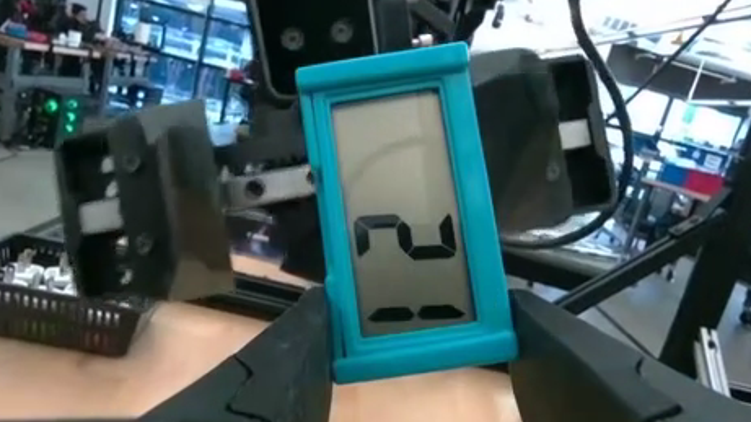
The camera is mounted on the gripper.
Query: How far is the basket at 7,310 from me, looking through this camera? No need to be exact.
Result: Close to 16 in.
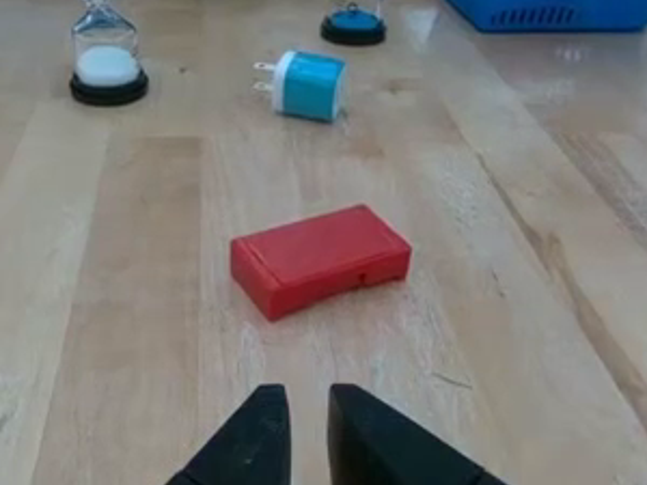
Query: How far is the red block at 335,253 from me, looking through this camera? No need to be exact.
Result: Close to 10 in.
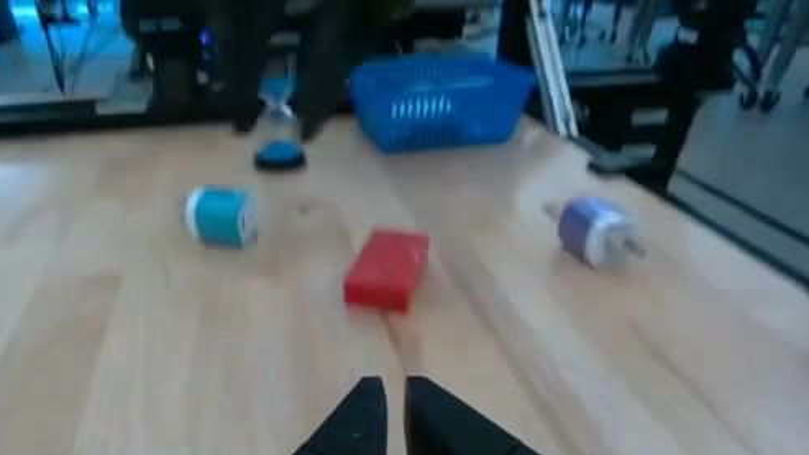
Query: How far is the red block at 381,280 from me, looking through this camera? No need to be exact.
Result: Close to 11 in.
